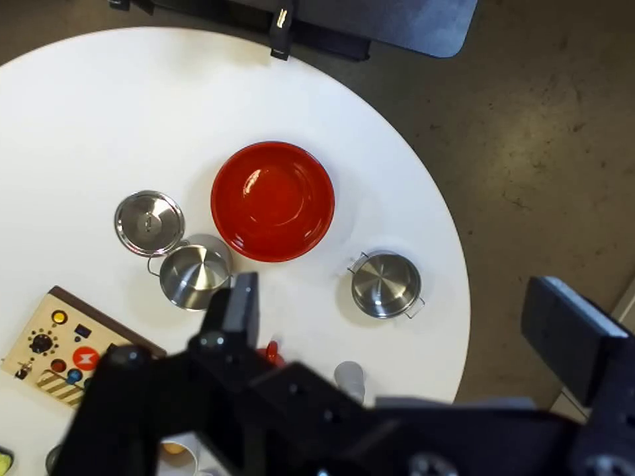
1. How far off is the point at (135,90) from whoever took this picture? (in cm) Reply in plain English.
63.4 centimeters, roughly.
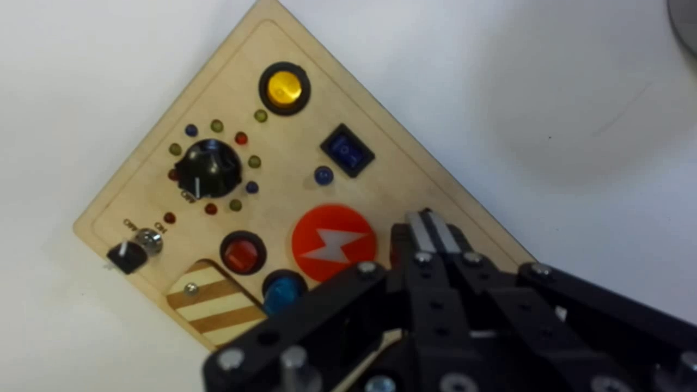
2. How far off is the point at (281,131) from whoever took this picture? (in cm) Reply in plain English.
17.7 centimeters, roughly.
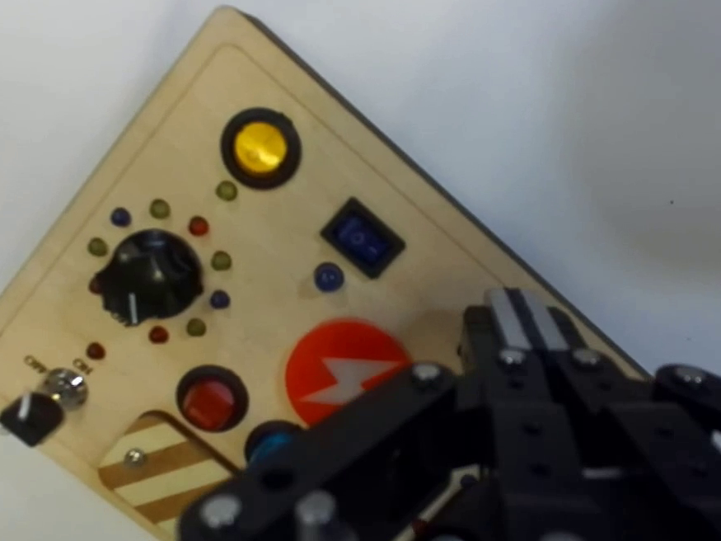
3. How far off is the point at (54,323) from whoever took this picture? (in cm) Reply in plain English.
19.1 centimeters, roughly.
